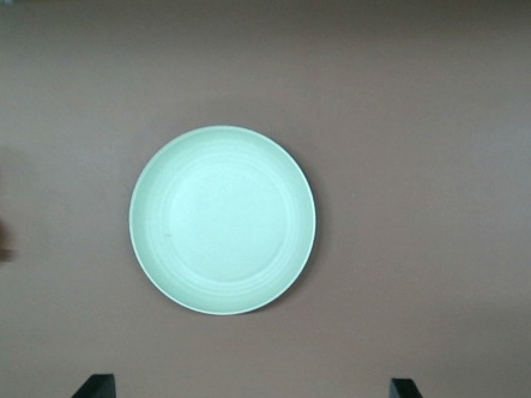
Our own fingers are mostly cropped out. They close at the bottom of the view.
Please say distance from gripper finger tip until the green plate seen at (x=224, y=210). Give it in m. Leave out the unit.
0.424

